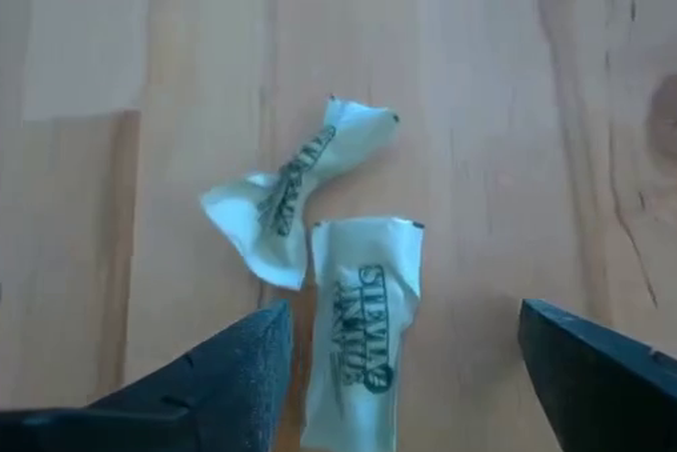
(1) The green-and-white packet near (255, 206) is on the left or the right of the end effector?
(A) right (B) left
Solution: (B)
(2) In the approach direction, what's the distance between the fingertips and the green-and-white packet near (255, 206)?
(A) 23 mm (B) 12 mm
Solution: (B)
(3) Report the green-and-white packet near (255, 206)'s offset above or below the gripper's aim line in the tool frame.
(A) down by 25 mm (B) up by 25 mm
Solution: (B)
